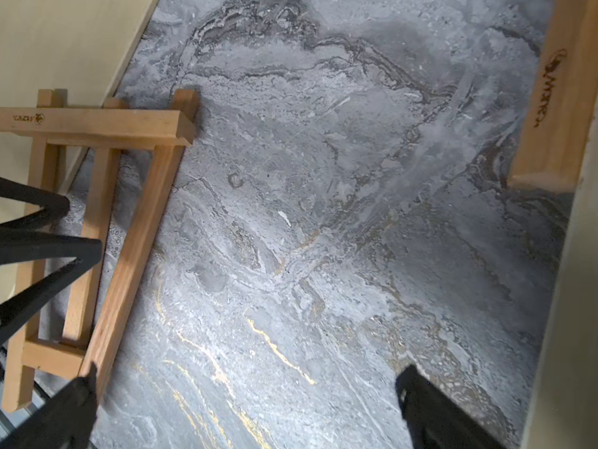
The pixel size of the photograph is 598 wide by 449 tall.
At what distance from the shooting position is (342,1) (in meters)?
0.261

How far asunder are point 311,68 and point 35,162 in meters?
0.279

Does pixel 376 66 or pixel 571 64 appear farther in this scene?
pixel 376 66

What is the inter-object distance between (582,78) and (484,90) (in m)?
0.063

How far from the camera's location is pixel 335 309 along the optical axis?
0.235 metres

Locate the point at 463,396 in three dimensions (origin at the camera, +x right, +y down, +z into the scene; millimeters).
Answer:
(101, 101, 219)

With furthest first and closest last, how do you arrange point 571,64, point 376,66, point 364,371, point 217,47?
point 217,47 → point 376,66 → point 364,371 → point 571,64

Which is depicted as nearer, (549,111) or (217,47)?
(549,111)

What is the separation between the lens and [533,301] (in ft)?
0.723

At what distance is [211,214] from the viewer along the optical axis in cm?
25.6

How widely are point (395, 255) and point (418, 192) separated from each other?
44mm

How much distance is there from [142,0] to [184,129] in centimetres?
16.2

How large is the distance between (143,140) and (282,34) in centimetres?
14.4

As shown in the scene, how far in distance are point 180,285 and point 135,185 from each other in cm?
9.7

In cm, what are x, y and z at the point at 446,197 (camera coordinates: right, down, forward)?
(9.9, -1.8, 23.4)

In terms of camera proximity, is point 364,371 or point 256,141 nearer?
point 364,371

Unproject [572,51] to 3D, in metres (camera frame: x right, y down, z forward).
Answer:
(0.137, -0.082, 0.181)

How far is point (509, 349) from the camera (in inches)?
8.62

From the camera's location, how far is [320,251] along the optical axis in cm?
24.1

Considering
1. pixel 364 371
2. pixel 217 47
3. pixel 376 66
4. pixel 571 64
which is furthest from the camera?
pixel 217 47

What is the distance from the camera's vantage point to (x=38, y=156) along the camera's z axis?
0.906ft

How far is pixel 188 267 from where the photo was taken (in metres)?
0.254

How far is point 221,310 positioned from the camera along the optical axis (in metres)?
0.246
